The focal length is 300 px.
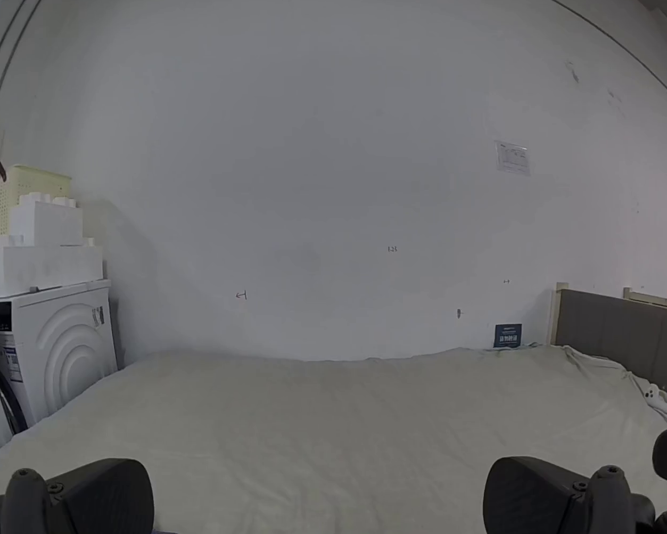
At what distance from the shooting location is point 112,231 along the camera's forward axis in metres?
1.17

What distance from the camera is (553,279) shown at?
1370 mm

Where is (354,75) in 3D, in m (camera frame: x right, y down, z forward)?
(0.105, -0.906, 1.258)

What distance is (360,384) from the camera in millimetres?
919

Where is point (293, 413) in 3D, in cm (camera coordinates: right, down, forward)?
(-10.1, 37.3, 70.5)

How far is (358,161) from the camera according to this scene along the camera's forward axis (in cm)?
126.7

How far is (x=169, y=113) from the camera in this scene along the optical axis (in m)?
1.18

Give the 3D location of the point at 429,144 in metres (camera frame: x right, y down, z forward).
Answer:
(0.444, -0.576, 1.301)

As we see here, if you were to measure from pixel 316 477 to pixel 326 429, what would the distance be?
177 millimetres

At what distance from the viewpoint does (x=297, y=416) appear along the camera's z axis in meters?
0.69

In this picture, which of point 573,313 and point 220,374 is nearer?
point 220,374

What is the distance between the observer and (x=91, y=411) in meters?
0.57

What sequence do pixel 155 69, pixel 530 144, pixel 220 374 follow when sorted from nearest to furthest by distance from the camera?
pixel 220 374, pixel 155 69, pixel 530 144

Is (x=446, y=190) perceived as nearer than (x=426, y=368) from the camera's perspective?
No

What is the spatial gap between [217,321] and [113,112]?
121.4 cm

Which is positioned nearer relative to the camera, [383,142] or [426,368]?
[426,368]

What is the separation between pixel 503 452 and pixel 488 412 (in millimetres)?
193

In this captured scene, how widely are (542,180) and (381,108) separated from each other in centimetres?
92.9

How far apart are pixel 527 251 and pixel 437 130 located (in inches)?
29.24

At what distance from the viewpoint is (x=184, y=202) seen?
1.20 m

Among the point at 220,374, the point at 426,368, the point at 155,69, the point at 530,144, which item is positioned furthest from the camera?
the point at 530,144

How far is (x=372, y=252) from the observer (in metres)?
1.28

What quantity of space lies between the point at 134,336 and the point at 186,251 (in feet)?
1.59
